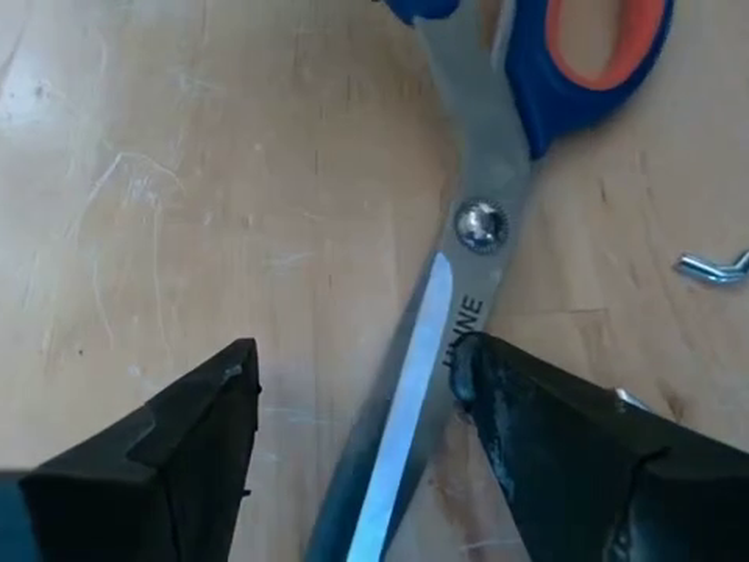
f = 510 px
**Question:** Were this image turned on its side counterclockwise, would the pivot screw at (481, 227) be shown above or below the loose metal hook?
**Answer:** Below

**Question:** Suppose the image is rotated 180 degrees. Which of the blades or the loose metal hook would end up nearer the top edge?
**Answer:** The blades

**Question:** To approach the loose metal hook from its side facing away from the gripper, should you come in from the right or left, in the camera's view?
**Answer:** Right

